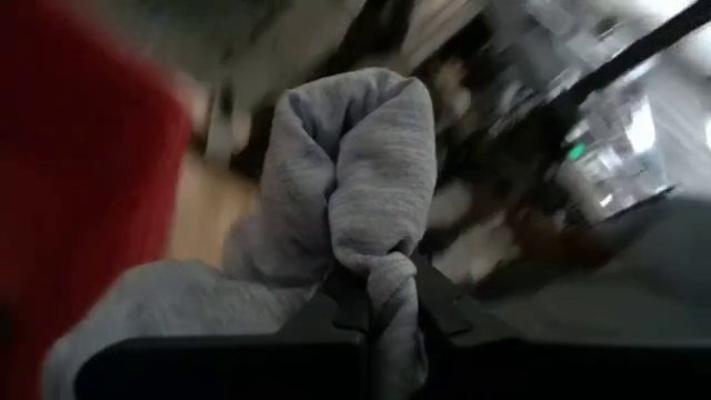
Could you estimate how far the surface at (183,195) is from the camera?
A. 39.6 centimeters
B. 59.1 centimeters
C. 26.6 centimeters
B.
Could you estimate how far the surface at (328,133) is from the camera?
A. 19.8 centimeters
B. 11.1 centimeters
B.
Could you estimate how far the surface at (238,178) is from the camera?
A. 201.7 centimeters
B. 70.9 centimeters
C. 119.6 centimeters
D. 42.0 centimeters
B.
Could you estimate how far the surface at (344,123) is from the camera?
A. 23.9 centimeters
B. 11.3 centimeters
B.
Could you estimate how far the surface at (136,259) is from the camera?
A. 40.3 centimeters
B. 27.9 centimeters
B.
